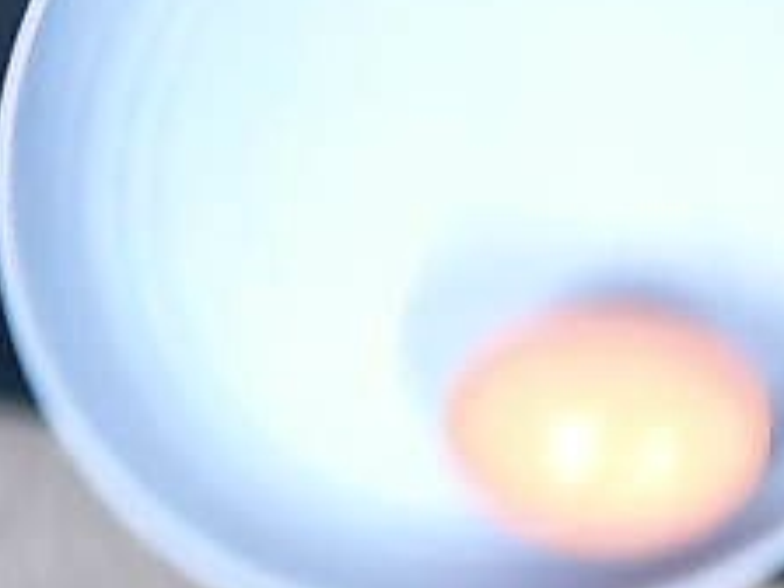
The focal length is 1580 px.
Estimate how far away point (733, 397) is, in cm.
27.4
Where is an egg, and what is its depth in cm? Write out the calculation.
Location: (610, 425)
Edges: (449, 432), (771, 432)
Span in the image = 771 − 449 = 322 px
Physical span ≈ 5.8 cm
Distance = focal length × physical span / span in the image = 1580 × 5.8 / 322 = 28.5 cm
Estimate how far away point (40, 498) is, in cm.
33.6
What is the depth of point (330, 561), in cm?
29.9
